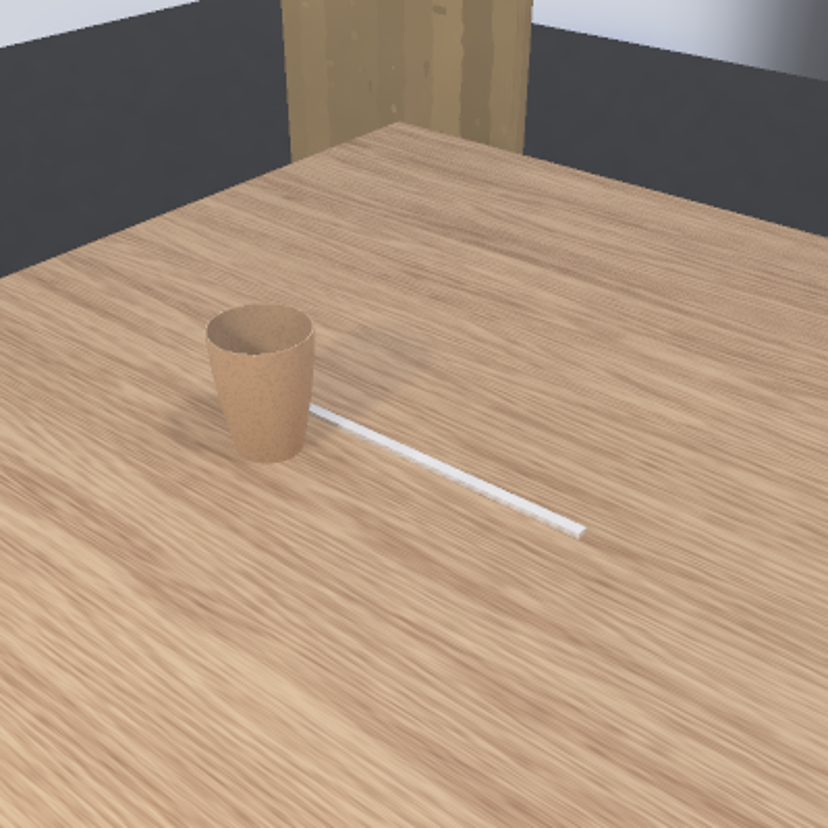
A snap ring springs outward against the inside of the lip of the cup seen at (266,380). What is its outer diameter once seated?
77 mm
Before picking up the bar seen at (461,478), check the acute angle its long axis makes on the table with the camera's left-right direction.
38 deg
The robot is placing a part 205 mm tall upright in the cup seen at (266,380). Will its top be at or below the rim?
No
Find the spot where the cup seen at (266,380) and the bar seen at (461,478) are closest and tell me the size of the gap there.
22 mm
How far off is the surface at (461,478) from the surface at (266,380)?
163 mm
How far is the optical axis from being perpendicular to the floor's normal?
33 deg
